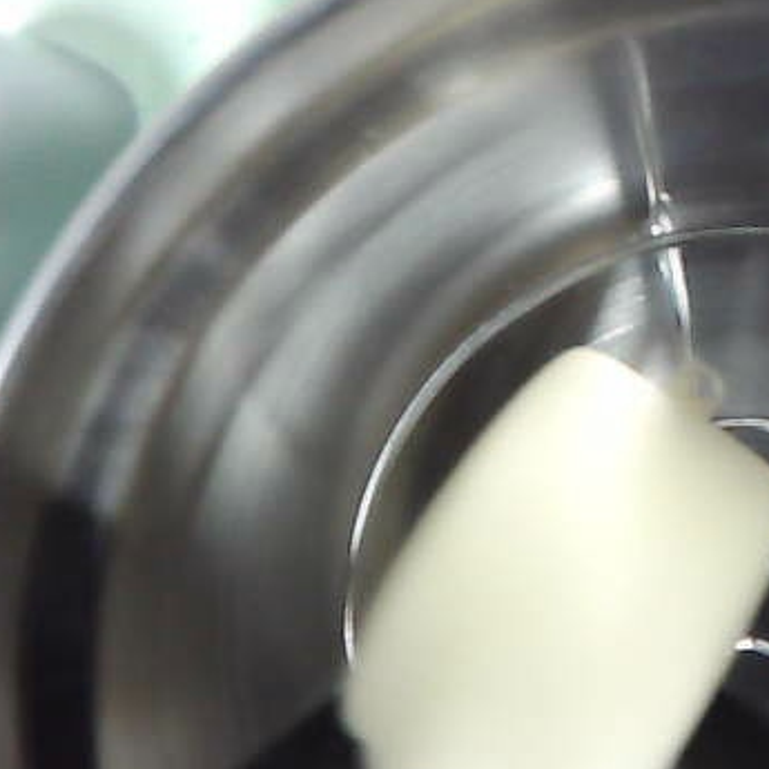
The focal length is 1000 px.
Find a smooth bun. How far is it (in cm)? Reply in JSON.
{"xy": [565, 636], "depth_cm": 9.9}
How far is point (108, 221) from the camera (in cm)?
8.4
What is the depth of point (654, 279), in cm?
12.7
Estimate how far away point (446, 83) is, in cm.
9.1
